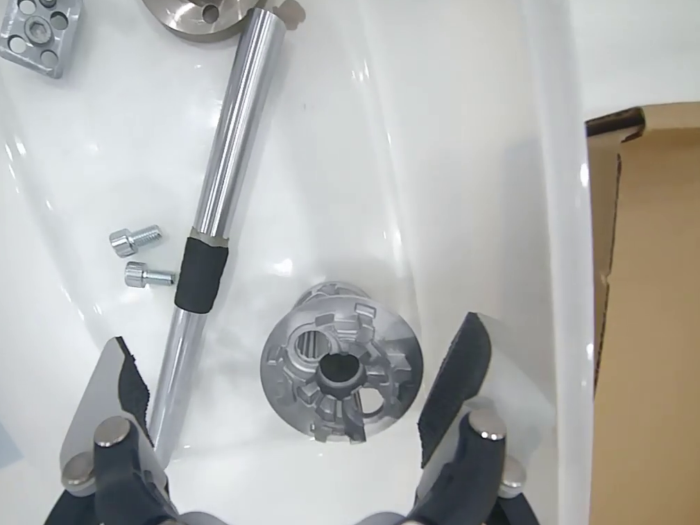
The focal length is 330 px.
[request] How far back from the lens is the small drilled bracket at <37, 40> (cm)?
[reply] The depth is 12.8 cm.
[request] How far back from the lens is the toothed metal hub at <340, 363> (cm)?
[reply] The depth is 11.3 cm.
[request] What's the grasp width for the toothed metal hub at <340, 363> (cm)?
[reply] About 5.5 cm across.
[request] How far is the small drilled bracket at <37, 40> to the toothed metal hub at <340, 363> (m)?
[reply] That's roughly 0.180 m.
